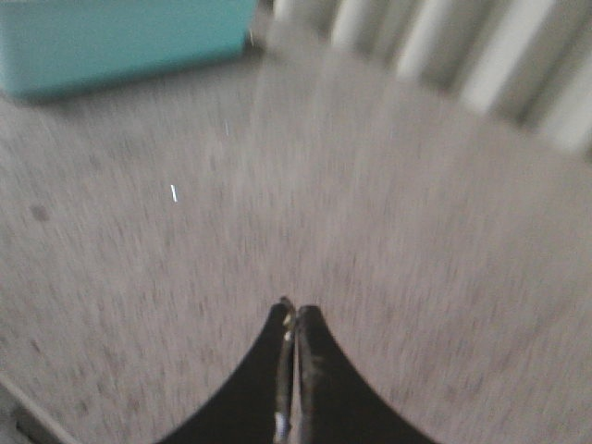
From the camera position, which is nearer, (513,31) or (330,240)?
(330,240)

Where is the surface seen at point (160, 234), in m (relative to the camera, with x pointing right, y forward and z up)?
(-0.097, 0.315, -0.015)

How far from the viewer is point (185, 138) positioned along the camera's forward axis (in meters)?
0.41

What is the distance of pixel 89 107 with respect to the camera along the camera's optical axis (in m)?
0.41

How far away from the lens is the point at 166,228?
32.1cm

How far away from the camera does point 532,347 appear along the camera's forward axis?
0.32 meters

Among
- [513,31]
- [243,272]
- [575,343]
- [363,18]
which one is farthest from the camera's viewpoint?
[363,18]

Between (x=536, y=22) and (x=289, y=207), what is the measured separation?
42.3 cm

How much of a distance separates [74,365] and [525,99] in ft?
2.08

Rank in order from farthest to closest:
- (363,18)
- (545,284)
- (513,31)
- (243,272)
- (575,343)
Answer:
(363,18), (513,31), (545,284), (575,343), (243,272)

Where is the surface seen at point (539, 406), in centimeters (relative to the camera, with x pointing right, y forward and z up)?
(14.9, 28.4, -12.1)

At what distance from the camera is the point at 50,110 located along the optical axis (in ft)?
1.30

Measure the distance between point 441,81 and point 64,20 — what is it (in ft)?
1.65

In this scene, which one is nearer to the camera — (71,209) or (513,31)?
(71,209)

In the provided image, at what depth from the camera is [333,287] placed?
315mm

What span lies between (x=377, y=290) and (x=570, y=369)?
14.0 centimetres

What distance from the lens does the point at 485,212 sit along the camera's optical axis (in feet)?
1.43

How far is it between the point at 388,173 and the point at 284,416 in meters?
0.40

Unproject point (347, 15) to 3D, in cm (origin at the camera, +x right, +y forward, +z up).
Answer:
(7.2, 68.7, 29.7)

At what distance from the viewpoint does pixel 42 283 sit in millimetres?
263

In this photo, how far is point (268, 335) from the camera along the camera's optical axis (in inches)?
3.70

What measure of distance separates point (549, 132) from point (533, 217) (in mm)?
251

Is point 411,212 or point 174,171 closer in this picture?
point 174,171
